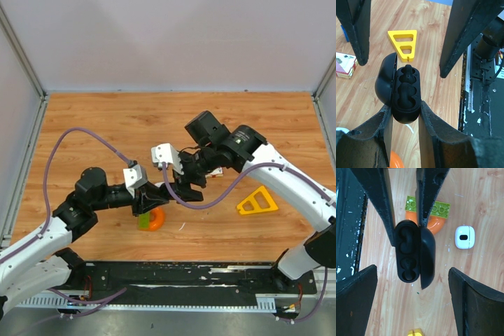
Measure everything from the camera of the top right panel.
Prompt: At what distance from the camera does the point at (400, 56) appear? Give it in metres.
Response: about 0.439 metres

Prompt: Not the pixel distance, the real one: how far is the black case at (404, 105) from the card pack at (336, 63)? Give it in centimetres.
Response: about 33.9 centimetres

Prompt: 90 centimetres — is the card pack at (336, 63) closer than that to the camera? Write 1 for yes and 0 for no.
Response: 1

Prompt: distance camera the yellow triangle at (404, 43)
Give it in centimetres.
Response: about 45.9 centimetres

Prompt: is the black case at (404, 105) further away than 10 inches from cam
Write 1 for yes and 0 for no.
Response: 0

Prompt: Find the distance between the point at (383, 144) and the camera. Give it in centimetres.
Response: about 7.2 centimetres

